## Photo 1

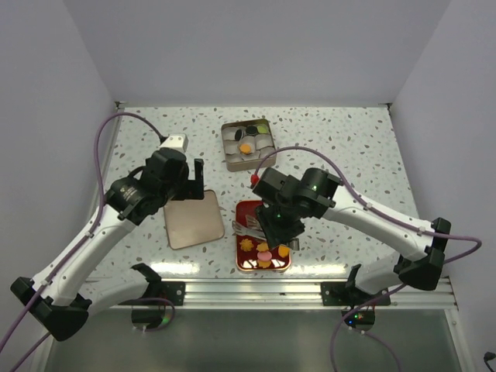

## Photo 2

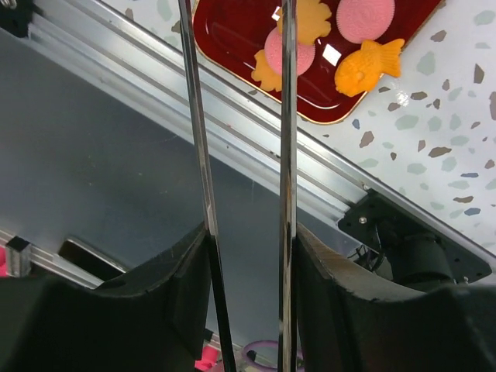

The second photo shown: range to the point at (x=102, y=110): 0.36 meters
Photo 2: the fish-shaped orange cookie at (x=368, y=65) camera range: 0.25 meters
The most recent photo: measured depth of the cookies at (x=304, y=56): 0.26 meters
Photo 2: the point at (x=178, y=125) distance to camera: 0.36 meters
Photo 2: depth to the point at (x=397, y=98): 0.29 meters
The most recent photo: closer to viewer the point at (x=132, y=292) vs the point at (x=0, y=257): the point at (x=132, y=292)
